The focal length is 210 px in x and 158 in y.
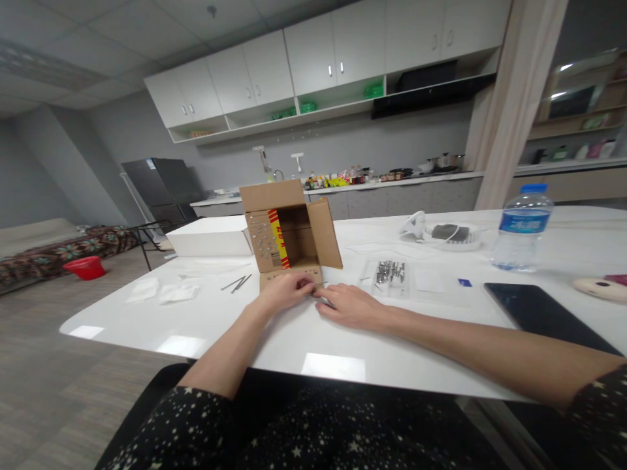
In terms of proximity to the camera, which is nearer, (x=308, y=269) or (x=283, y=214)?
(x=308, y=269)

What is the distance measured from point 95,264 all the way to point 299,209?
3.336m

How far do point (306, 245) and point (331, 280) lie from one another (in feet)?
0.585

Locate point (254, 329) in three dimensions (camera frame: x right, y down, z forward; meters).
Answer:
(-0.093, 0.198, 0.312)

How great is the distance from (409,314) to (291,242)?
0.396m

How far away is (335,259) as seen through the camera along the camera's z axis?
434 millimetres

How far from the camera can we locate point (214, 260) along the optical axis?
741 millimetres

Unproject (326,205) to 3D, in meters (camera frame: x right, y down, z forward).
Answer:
(0.025, -0.079, 0.414)

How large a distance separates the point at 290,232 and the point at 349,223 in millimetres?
363

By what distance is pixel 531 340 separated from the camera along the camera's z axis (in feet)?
0.777

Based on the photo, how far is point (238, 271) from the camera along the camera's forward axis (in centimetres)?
61.3

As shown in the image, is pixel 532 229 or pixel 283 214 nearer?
pixel 532 229

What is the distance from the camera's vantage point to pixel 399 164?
2.453 metres

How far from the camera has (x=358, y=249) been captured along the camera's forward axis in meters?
0.667

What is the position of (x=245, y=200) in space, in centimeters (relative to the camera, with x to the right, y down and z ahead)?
(-16.2, -10.9, 48.0)

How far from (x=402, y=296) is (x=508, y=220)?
294 mm

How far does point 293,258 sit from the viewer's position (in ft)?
1.997

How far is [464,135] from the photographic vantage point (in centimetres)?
219.7

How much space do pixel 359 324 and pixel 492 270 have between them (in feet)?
1.210

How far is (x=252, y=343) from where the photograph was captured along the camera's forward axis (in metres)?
0.301
